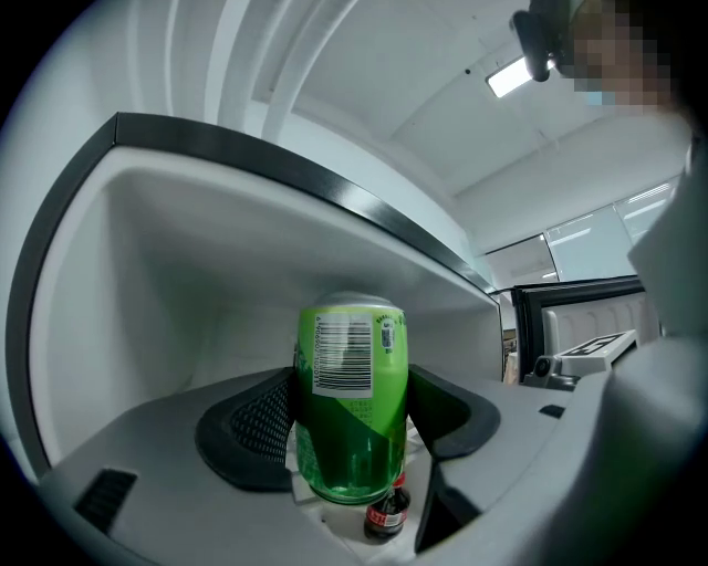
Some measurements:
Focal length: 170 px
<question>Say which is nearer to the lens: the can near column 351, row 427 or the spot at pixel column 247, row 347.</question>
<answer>The can near column 351, row 427</answer>
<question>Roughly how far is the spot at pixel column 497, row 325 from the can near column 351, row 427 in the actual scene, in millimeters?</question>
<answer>Approx. 251 mm</answer>
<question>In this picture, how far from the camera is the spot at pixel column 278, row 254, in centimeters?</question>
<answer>Approx. 7.6 cm</answer>
